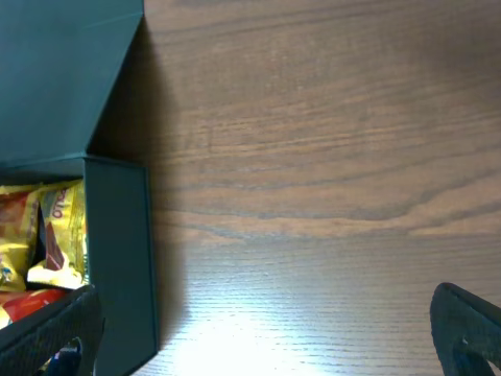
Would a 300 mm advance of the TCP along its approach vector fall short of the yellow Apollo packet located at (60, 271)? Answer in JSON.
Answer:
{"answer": false}
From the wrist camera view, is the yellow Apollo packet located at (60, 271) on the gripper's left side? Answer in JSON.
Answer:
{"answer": true}
